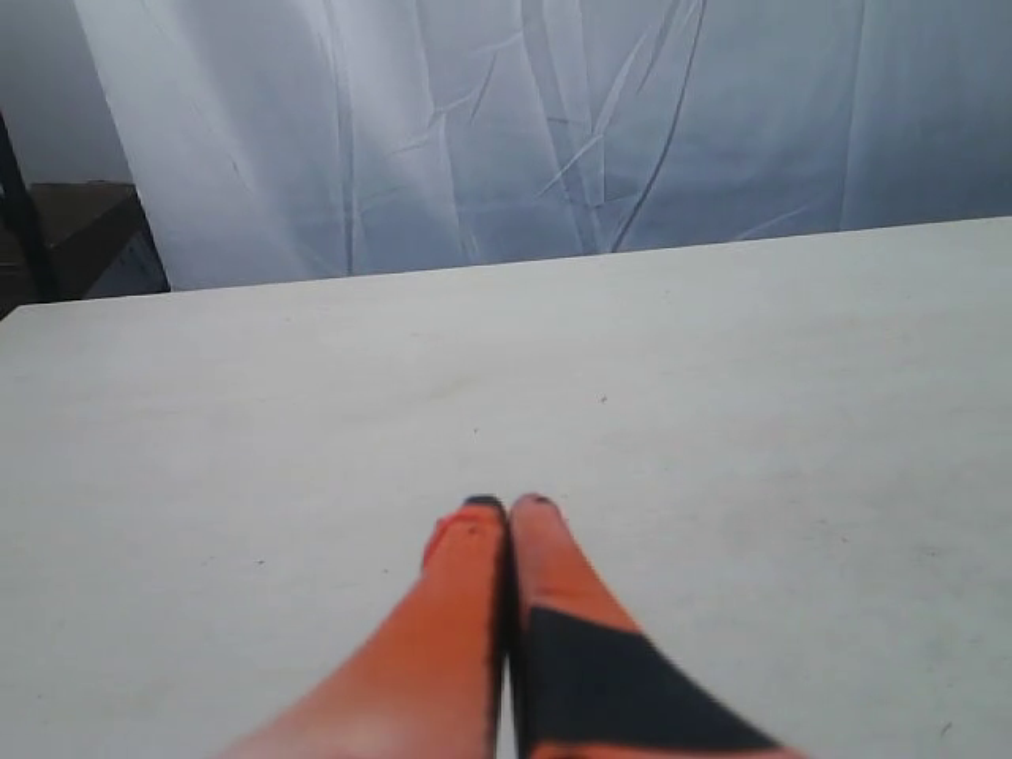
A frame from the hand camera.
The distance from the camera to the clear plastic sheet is 764mm.
